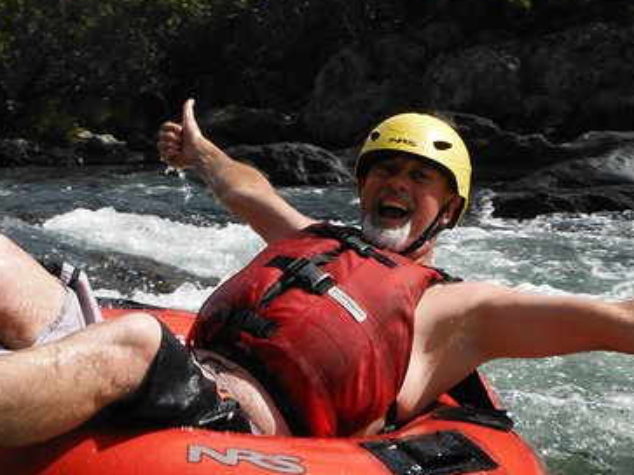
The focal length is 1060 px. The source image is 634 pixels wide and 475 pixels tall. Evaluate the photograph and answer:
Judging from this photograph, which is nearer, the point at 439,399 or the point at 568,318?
the point at 568,318

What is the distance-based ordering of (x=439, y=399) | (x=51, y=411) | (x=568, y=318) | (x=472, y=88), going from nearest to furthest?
(x=51, y=411) → (x=568, y=318) → (x=439, y=399) → (x=472, y=88)

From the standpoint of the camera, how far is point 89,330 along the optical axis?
8.35 ft

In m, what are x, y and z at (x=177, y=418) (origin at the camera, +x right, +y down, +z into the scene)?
(-0.36, 0.46, 2.71)

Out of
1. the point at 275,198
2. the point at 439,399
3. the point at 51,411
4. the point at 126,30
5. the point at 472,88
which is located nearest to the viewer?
the point at 51,411

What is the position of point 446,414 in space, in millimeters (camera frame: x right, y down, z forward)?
(412, 566, 3337)

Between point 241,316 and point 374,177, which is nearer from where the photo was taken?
point 241,316

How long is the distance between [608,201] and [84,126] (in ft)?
65.7

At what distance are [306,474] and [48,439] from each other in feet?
2.08

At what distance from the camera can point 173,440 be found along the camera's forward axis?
8.71ft

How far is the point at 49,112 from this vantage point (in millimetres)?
29273

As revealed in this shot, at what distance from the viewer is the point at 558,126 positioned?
68.8 feet

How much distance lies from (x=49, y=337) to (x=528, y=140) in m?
14.7

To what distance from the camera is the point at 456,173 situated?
3745 millimetres

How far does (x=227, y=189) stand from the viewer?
4320 mm

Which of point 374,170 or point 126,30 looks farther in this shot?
point 126,30

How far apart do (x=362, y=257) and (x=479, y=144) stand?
1407 cm

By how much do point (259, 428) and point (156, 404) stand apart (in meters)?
0.44

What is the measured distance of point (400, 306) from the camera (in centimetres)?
318

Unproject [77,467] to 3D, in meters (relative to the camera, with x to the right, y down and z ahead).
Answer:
(-0.57, 0.55, 2.56)

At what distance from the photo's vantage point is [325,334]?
304 centimetres

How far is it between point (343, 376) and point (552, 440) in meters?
1.53

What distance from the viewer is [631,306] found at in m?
2.94
